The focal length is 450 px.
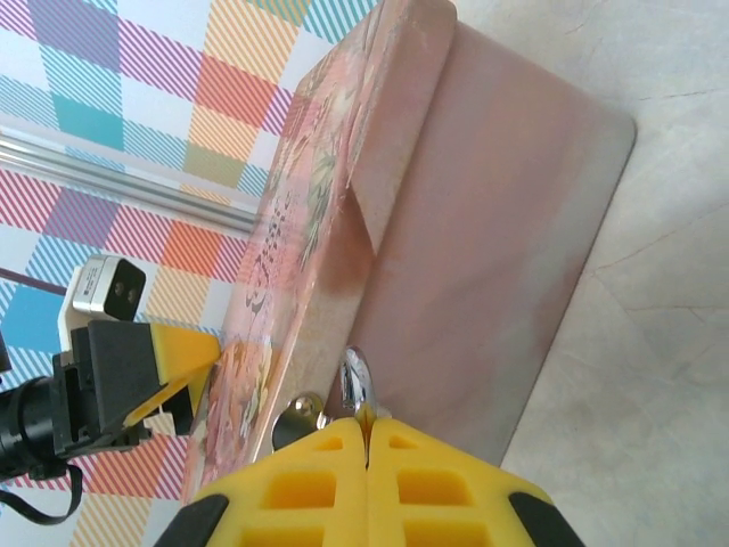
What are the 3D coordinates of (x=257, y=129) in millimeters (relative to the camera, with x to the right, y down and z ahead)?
(-136, -196, 600)

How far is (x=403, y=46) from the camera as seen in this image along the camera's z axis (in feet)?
0.359

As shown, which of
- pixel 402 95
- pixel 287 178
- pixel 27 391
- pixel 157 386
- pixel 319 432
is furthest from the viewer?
pixel 27 391

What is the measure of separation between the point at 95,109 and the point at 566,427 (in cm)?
69.6

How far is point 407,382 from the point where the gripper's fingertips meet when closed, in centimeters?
4.1

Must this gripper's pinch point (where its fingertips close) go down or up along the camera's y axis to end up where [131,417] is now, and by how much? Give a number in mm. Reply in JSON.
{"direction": "down", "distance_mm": 40}

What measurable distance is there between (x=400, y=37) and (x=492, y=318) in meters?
0.083

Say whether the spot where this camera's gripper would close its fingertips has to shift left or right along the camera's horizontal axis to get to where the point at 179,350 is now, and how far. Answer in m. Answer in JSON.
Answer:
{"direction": "left", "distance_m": 0.100}

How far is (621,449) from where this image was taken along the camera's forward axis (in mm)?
118

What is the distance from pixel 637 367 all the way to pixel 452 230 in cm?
6.2

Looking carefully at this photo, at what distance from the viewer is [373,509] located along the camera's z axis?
60 millimetres

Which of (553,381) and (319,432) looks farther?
(553,381)

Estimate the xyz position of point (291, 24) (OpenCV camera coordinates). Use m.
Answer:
(-0.068, -0.252, 0.447)

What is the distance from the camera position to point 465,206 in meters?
0.125

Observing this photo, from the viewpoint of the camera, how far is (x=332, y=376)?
0.121 metres

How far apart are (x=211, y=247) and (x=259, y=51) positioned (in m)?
0.403

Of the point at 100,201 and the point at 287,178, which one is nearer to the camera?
the point at 287,178

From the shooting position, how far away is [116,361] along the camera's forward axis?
0.767ft

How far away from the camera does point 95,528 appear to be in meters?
0.604

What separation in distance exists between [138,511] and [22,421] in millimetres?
451

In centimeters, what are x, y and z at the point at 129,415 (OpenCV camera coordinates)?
(-12.0, 7.3, 23.3)

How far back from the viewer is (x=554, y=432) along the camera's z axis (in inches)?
5.46

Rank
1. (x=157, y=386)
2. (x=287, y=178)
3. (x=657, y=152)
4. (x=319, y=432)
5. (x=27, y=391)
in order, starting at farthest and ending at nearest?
(x=27, y=391), (x=157, y=386), (x=287, y=178), (x=657, y=152), (x=319, y=432)

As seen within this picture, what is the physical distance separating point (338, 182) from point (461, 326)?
0.056 m

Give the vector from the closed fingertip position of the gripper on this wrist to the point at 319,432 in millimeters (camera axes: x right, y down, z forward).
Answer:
(-9, -6, -9)

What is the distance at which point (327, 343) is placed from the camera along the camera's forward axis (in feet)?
0.391
